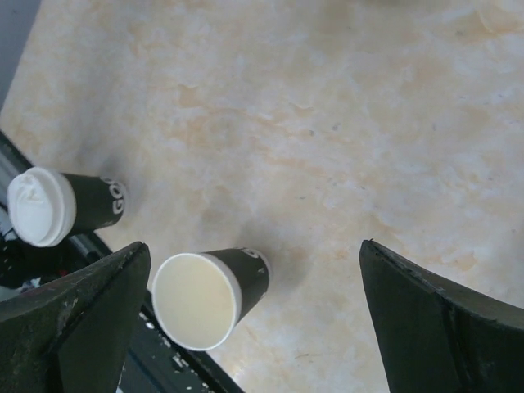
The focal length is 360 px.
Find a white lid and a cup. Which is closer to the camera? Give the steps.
White lid: at (40, 191), depth: about 37.6 cm
Cup: at (209, 284), depth: about 30.8 cm
Depths: 30.8 < 37.6
Closer: cup
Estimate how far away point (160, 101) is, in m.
0.454
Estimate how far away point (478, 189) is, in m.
0.312
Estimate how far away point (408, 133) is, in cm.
33.4
